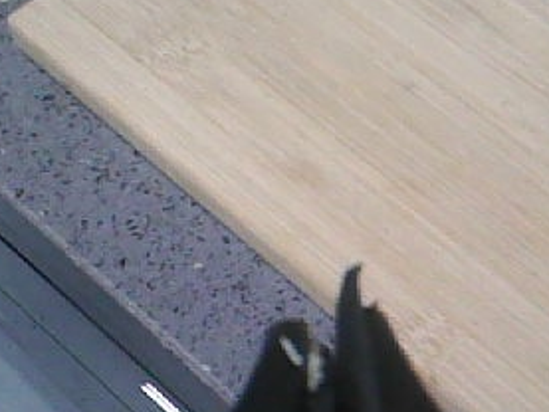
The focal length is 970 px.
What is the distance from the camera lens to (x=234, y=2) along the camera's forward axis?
1.176 feet

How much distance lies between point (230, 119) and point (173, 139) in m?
0.021

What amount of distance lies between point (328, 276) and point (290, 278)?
16 mm

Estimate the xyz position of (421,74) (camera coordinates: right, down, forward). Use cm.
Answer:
(5.3, -4.7, 34.7)

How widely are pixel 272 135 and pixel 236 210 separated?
0.099 ft

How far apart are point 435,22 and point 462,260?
0.095m

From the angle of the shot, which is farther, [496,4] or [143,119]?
[496,4]

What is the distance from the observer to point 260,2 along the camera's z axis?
1.177ft

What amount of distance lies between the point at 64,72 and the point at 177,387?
0.119 metres

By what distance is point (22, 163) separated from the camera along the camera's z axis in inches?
13.63

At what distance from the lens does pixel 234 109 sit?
0.339m

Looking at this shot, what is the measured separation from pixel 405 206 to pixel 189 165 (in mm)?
74

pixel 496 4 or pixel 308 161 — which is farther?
pixel 496 4

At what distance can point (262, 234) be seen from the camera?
0.321 meters

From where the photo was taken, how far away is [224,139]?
1.096ft

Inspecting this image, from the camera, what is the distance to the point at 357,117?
339 millimetres

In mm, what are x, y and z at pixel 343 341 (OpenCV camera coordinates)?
(8, 15, 107)

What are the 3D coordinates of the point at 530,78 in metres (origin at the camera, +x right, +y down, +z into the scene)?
(0.092, -0.046, 0.347)

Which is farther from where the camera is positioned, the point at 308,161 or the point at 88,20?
the point at 88,20

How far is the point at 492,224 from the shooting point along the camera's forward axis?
0.322 m

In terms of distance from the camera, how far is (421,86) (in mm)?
345
